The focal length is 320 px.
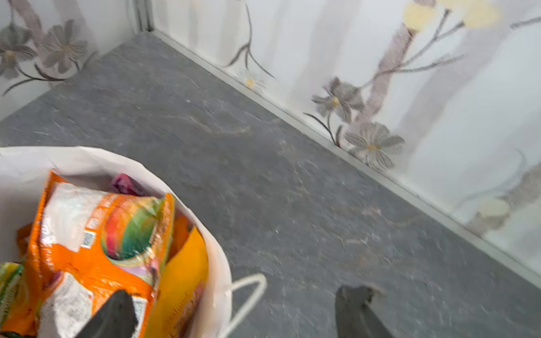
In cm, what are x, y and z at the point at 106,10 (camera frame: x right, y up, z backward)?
(-34.9, 31.5, -60.9)

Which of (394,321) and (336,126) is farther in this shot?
(336,126)

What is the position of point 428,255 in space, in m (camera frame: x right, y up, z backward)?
(0.250, -0.125, -0.583)

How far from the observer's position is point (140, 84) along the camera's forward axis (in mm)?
634

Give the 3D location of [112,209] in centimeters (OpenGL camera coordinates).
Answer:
(-13.3, -3.1, -25.9)

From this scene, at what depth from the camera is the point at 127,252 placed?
24.5 cm

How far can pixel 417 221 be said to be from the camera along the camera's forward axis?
1.997 ft

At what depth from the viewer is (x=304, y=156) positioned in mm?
627

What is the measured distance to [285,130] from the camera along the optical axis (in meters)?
0.64

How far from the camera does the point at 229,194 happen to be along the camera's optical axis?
1.827 ft

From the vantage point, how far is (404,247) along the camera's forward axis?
22.83 inches

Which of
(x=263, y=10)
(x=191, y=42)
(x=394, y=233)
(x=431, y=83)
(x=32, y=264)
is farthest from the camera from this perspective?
(x=191, y=42)

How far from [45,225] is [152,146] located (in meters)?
0.32

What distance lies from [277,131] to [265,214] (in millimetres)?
166

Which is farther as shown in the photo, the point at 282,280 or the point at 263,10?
the point at 263,10

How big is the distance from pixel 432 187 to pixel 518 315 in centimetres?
20.0

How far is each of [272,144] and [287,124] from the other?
2.09 inches

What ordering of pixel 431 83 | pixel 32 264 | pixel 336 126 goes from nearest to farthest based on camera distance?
pixel 32 264 → pixel 431 83 → pixel 336 126

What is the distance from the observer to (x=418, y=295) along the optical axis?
0.55m

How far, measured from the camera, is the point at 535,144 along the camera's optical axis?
1.576 feet

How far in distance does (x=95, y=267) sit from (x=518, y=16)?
51.3 centimetres

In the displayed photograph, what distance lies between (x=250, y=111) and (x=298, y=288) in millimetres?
315
